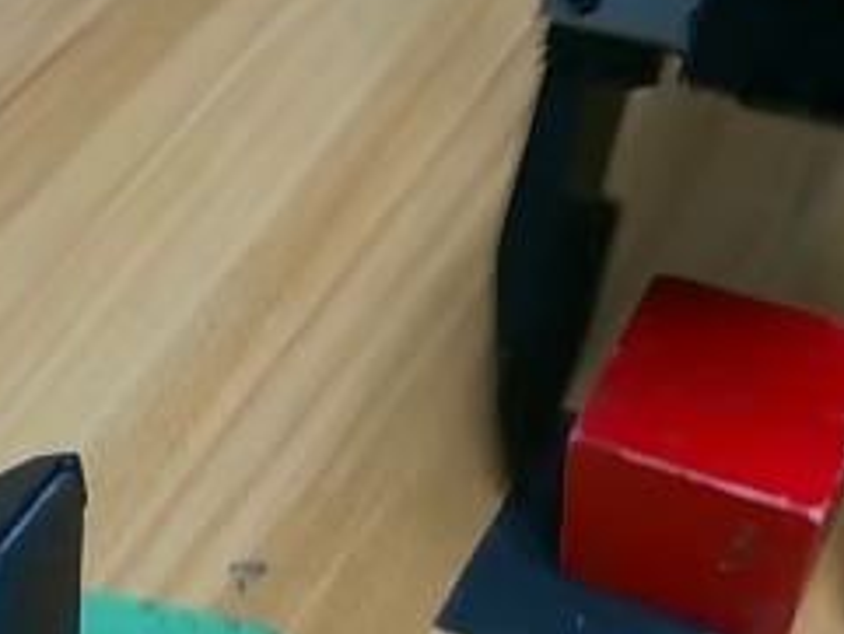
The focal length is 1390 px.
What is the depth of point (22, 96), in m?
0.35
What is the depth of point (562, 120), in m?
0.23
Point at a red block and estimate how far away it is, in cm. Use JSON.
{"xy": [712, 439], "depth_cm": 21.9}
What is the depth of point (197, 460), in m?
0.27
